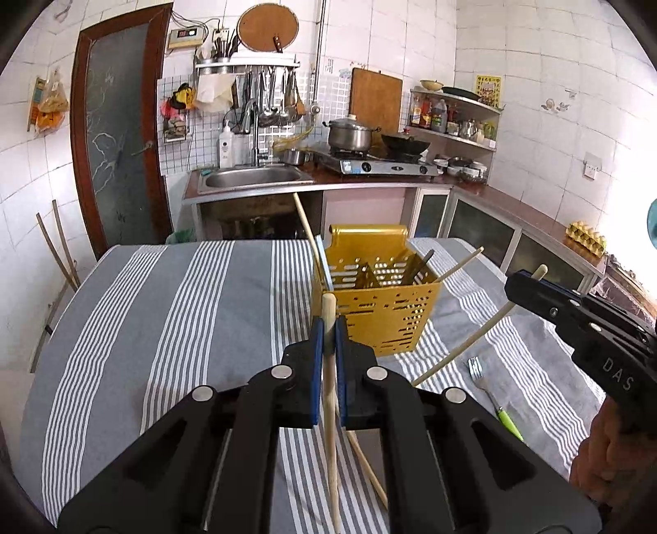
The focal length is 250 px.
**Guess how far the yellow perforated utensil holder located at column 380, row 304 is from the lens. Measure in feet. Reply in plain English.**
The yellow perforated utensil holder located at column 380, row 304 sits 0.9 feet from the camera.

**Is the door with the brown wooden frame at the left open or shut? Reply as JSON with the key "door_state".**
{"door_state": "shut"}

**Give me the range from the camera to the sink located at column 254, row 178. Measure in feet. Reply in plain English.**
Looking through the camera, the sink located at column 254, row 178 is about 3.7 feet away.

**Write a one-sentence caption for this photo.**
A black gripper holds a wooden stick over a striped tablecloth in a white-tiled kitchen.

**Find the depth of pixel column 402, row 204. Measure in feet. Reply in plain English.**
The range from the camera to pixel column 402, row 204 is 4.7 feet.

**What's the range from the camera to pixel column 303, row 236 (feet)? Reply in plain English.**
The range from the camera to pixel column 303, row 236 is 4.8 feet.

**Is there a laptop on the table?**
No, there is no laptop on the table.

